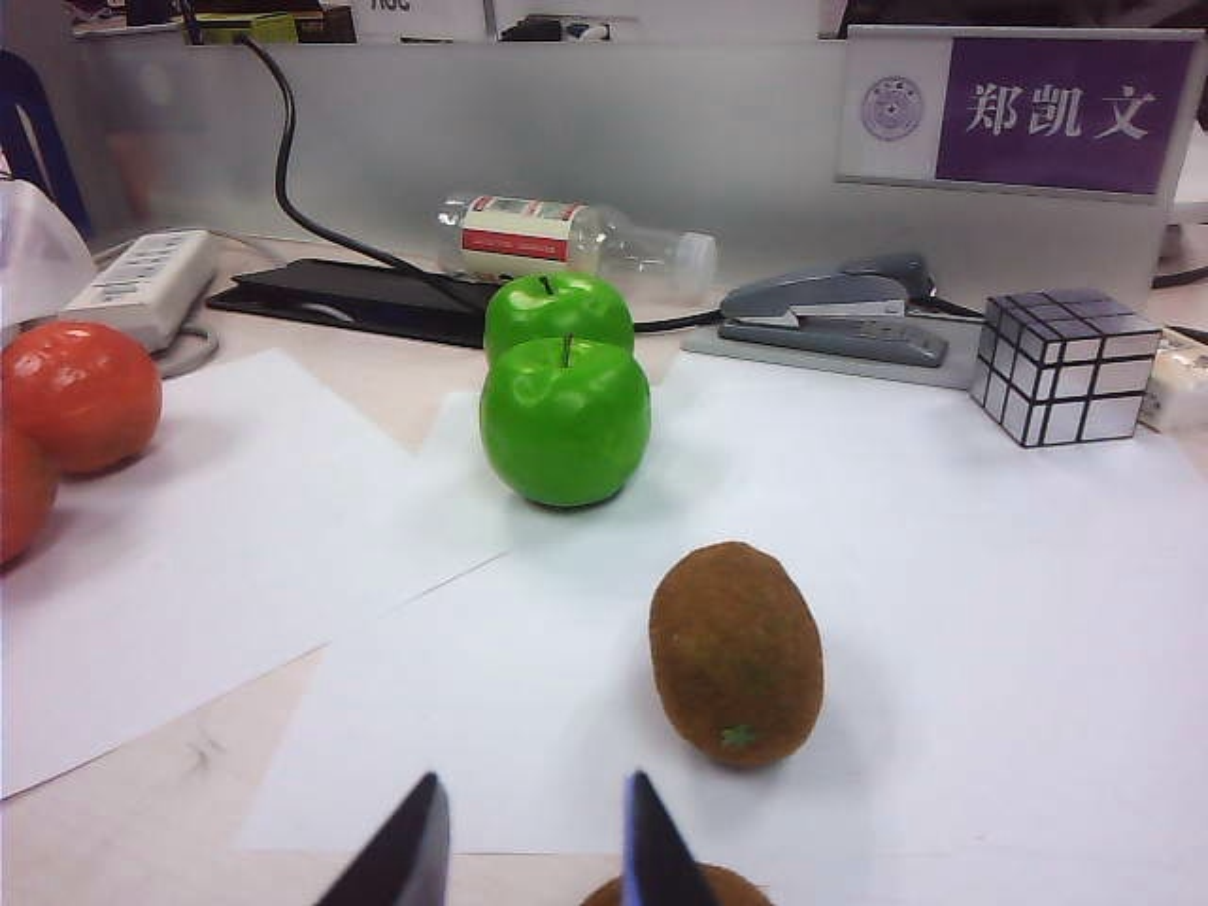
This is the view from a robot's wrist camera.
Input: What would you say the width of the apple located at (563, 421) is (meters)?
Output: Approximately 0.075 m.
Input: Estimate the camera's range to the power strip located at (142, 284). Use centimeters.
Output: Roughly 58.2 cm.
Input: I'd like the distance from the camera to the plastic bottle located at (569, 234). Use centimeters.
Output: Depth: 59.5 cm.
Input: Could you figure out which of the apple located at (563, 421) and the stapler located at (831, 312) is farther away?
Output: The farther one is the stapler.
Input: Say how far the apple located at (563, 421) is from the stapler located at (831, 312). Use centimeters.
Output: That's roughly 22.6 cm.
